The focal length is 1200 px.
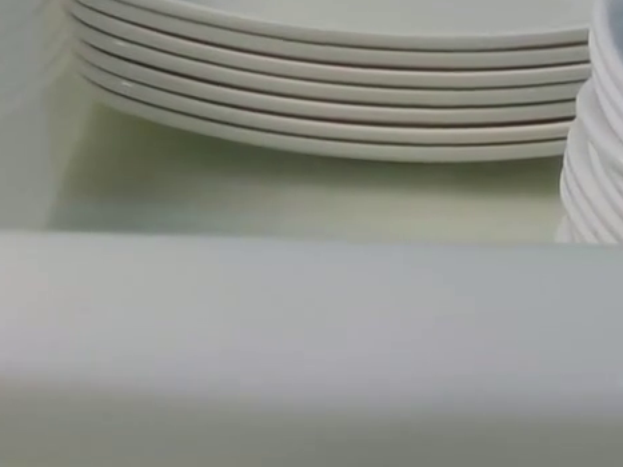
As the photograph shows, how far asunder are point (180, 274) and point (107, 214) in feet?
0.902

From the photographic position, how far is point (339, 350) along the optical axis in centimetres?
14.0

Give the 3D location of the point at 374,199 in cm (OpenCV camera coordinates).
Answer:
(2.2, -1.2, 42.8)

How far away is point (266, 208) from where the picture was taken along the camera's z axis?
42.4 centimetres

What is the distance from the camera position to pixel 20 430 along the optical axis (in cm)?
14.5

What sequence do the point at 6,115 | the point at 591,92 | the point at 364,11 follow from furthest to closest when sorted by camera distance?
the point at 364,11
the point at 6,115
the point at 591,92

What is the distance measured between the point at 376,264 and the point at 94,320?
36mm

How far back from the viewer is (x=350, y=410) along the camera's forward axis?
0.136 metres

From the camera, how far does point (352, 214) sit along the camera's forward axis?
42.1 centimetres

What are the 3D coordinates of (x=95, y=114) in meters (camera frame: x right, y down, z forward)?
(-0.083, -0.046, 0.470)

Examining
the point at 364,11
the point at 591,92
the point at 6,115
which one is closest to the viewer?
the point at 591,92

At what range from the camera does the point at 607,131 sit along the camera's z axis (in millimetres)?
296

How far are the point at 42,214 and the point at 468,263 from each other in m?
0.284

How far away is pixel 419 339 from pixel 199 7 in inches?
11.47

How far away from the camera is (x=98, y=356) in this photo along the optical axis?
0.142 meters

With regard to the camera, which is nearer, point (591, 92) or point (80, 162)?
point (591, 92)

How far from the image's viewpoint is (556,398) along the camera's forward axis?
0.134 meters

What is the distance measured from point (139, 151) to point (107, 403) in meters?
0.320

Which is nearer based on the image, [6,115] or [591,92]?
[591,92]

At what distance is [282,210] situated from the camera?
424mm

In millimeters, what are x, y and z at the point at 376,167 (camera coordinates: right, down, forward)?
(24, -24, 444)
